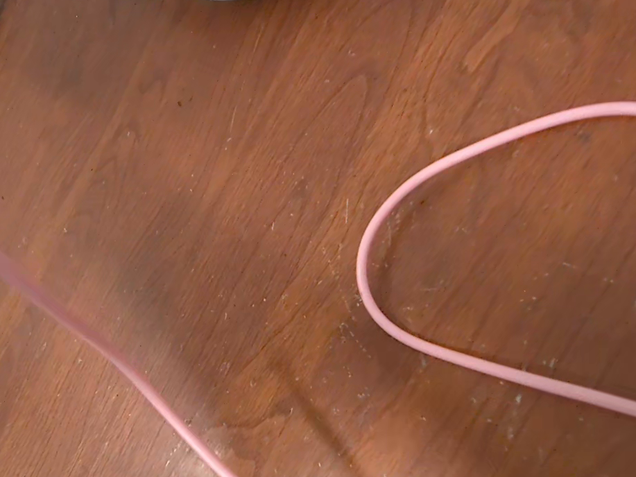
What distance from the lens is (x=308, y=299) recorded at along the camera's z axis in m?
0.21

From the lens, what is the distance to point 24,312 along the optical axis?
0.29m

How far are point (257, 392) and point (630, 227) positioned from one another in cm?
14.9

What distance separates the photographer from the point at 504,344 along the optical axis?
0.556 feet

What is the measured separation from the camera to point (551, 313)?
167 mm

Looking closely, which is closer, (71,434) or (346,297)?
(346,297)

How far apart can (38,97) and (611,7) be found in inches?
14.46

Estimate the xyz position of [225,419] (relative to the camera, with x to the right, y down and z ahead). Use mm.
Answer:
(-44, 78, 206)

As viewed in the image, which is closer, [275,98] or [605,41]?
[605,41]

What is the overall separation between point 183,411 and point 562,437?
6.20 inches

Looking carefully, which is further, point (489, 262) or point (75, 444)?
point (75, 444)

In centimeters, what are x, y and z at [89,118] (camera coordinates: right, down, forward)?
(-16.2, -7.8, 31.7)

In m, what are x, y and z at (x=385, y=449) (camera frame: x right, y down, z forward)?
(0.024, 0.075, 0.175)

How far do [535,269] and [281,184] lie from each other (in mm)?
114

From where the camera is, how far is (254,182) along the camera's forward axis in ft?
0.78

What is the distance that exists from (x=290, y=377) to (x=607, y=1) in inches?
7.01

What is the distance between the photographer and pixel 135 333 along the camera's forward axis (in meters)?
0.24

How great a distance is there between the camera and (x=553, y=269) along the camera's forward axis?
0.17 meters

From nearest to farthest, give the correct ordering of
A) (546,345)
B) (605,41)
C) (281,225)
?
1. (546,345)
2. (605,41)
3. (281,225)

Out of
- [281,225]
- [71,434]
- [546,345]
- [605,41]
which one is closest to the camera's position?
[546,345]

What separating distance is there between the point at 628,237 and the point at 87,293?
0.27 metres

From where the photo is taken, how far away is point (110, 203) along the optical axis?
0.927ft

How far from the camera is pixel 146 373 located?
0.765 feet
